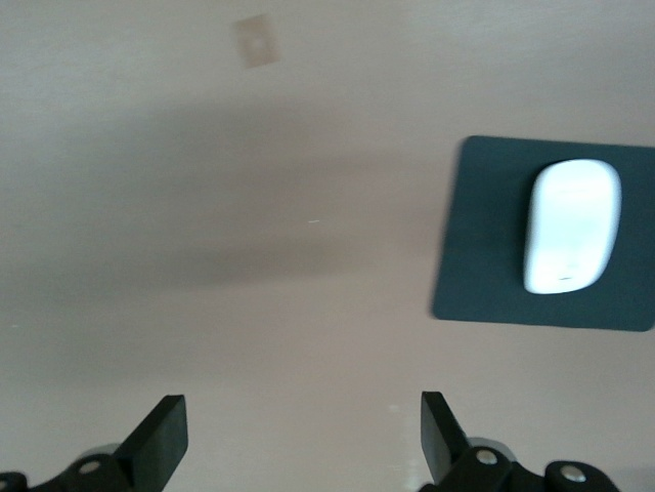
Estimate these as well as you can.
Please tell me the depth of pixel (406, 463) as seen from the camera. 44.2cm from the camera.
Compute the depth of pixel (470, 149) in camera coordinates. About 29.8cm.
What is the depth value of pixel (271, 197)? Estimated at 31.8cm.
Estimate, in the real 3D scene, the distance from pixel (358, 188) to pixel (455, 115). It's about 8.9cm.
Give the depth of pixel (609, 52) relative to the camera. Depth: 26.9cm.
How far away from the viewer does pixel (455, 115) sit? It's about 28.9cm away.
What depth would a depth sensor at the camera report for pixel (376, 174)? Estimated at 30.8cm.
